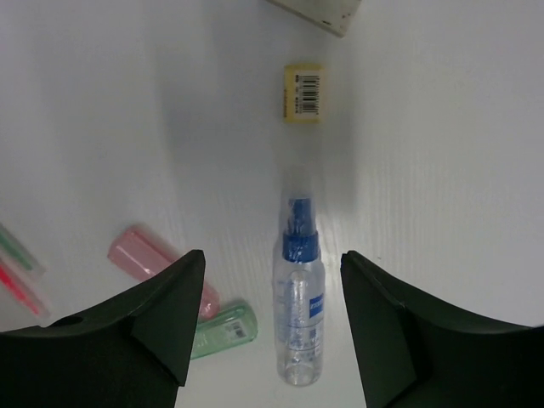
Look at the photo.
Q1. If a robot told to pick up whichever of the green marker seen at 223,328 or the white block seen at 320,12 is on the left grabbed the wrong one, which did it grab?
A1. The white block.

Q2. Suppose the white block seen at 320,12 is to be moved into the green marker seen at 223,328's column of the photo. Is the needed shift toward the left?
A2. Yes.

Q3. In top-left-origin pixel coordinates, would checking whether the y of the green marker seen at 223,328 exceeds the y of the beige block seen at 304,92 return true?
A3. Yes.

